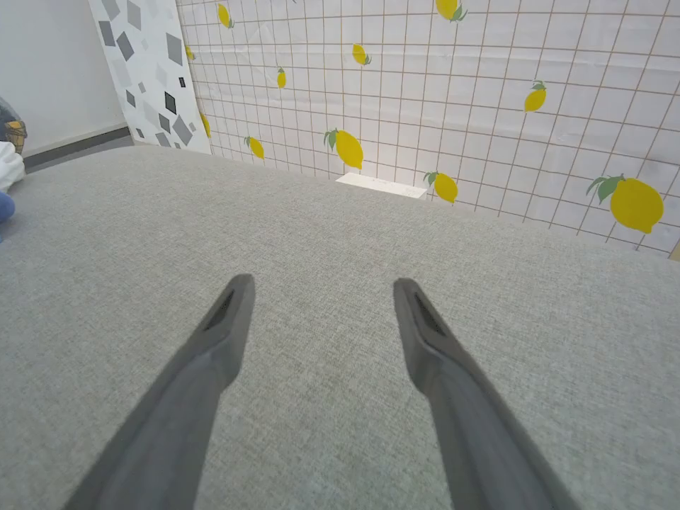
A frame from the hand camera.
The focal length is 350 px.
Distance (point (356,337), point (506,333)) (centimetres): 7
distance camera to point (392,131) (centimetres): 81
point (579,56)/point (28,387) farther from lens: point (579,56)
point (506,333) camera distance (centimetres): 18
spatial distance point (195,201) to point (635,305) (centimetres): 32
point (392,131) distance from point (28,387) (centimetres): 79
